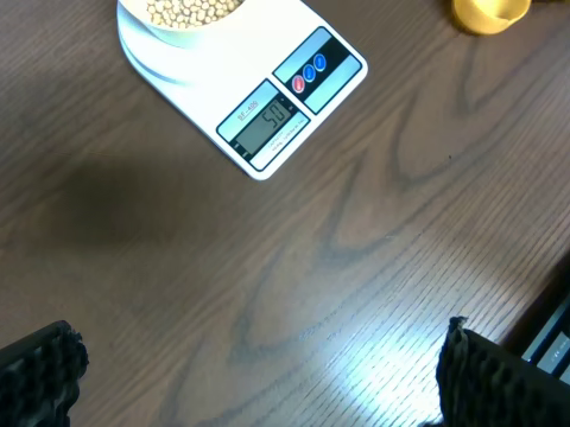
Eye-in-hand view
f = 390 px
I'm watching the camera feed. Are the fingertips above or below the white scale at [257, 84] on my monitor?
below
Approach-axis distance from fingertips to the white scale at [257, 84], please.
roughly 288 mm
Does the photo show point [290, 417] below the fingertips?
yep
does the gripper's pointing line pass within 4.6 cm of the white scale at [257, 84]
yep
